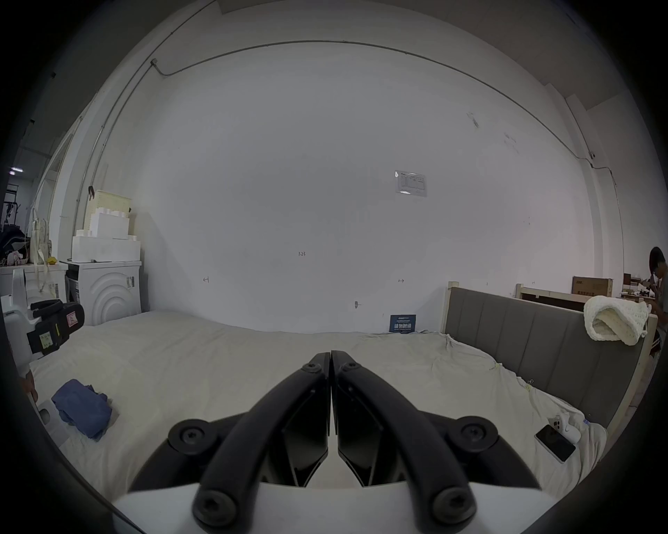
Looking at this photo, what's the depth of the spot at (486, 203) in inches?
46.5
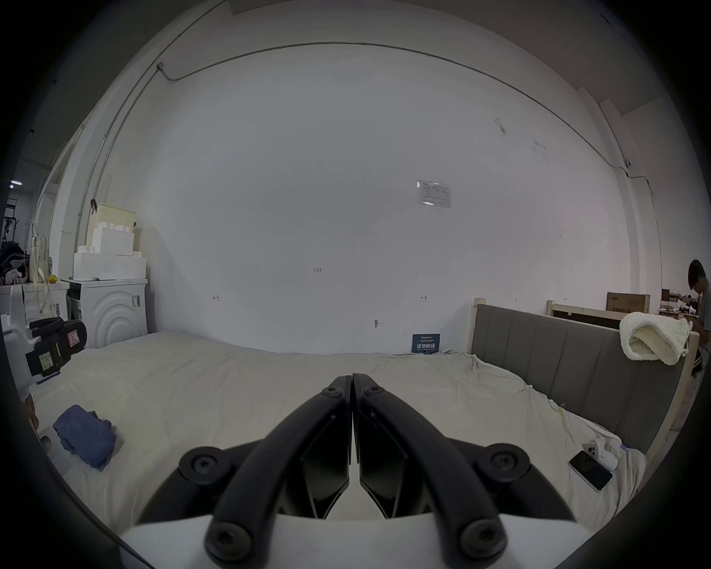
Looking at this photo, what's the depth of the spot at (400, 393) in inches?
27.1
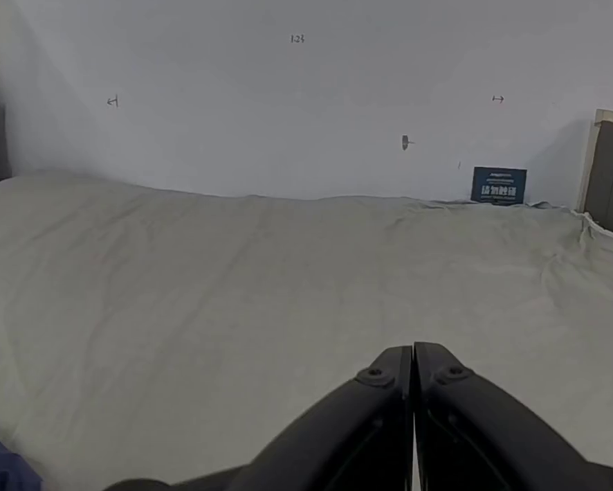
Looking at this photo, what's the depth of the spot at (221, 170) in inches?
48.7
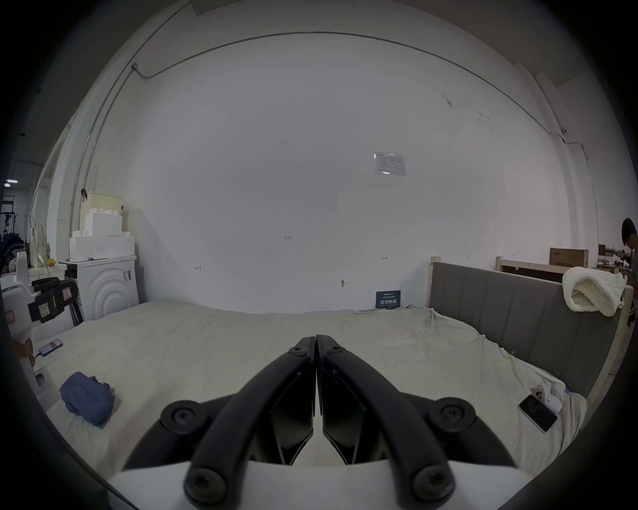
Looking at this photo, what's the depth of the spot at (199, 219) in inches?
44.2
